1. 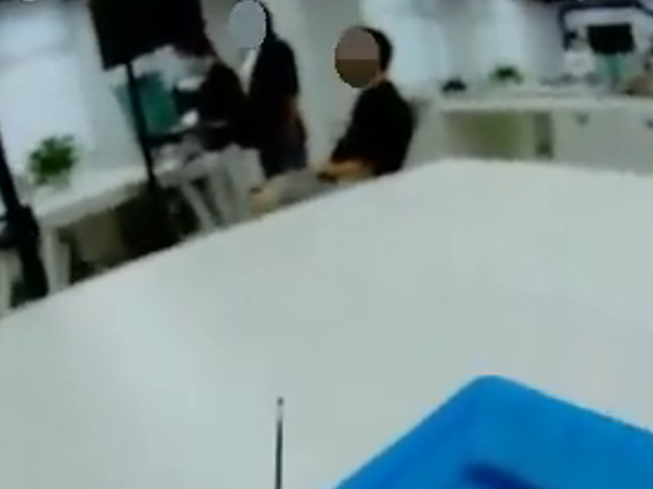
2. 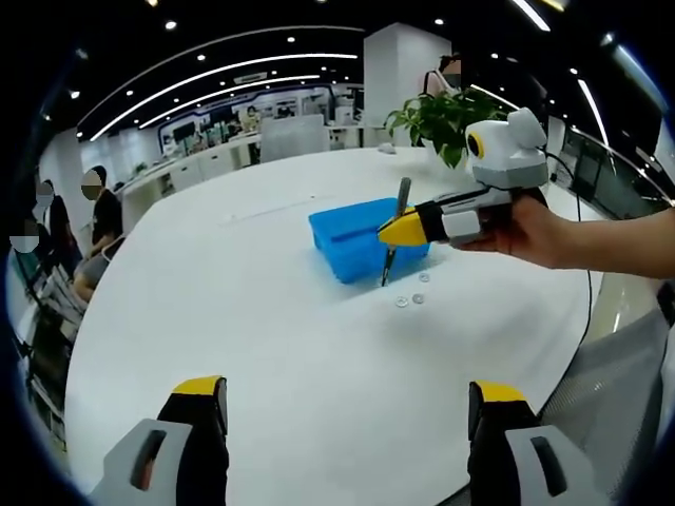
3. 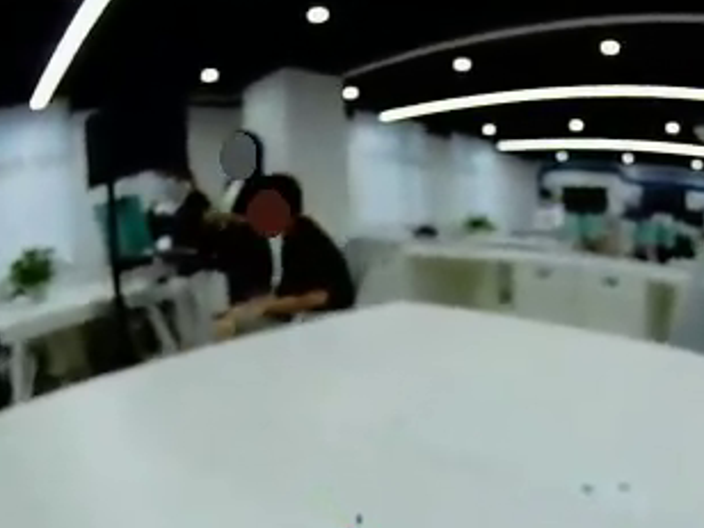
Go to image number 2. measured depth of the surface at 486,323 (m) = 0.24
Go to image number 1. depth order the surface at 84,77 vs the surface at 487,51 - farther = surface at 487,51
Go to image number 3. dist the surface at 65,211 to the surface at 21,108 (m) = 1.09
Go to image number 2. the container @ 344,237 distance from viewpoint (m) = 0.38
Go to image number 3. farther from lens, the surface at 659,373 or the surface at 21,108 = surface at 21,108
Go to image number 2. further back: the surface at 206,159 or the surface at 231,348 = surface at 206,159
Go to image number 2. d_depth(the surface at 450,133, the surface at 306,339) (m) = 0.25
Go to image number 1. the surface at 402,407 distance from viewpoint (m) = 0.31
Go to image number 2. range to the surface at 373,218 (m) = 0.40
